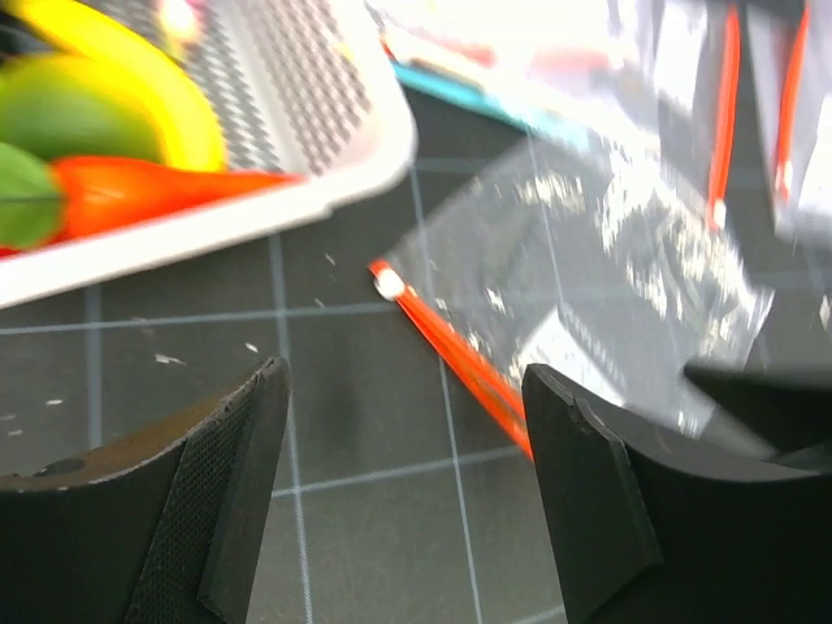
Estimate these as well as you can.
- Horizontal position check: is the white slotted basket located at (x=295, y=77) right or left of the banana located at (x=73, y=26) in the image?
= right
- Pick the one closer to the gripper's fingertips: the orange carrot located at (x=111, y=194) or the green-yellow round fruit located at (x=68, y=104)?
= orange carrot
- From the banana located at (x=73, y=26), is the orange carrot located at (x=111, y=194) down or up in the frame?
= down
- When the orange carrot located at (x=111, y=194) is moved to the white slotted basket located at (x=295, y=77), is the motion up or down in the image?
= up
